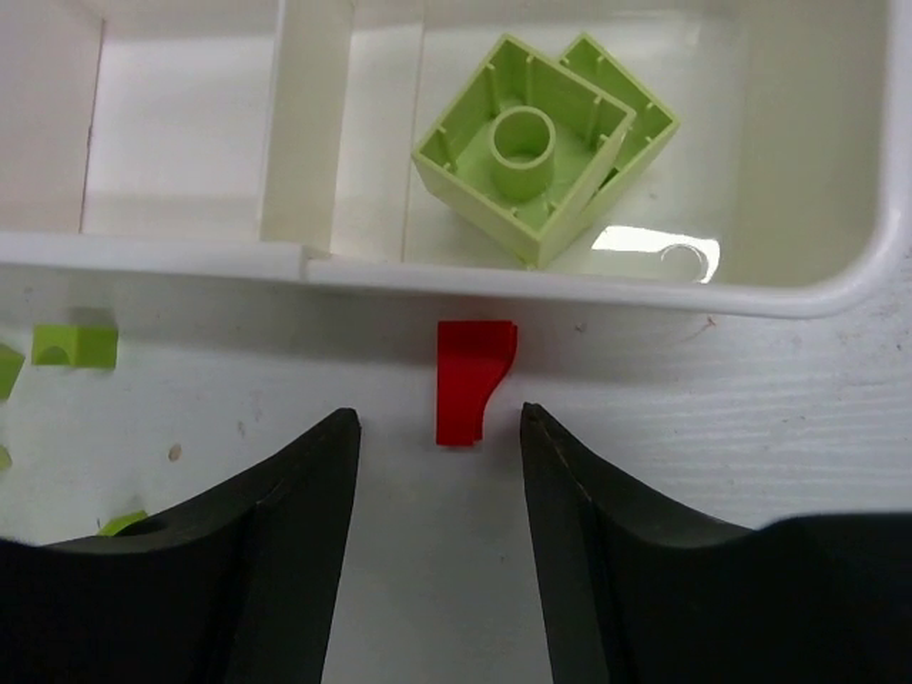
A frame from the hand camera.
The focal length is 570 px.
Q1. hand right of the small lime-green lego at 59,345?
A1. yes

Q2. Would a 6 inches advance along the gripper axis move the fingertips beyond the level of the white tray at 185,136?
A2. yes

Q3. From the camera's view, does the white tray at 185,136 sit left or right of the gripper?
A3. left

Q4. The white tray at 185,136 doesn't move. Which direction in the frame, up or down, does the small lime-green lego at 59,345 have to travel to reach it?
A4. up

